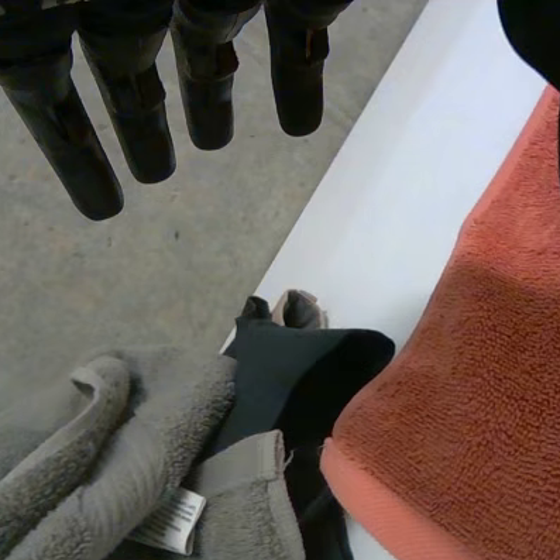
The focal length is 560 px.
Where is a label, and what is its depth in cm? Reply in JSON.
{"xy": [167, 529], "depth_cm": 22.8}
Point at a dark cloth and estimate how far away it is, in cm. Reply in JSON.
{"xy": [298, 377], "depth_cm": 23.3}
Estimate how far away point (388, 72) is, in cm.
60.4
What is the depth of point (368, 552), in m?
0.214
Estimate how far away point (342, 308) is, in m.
0.358
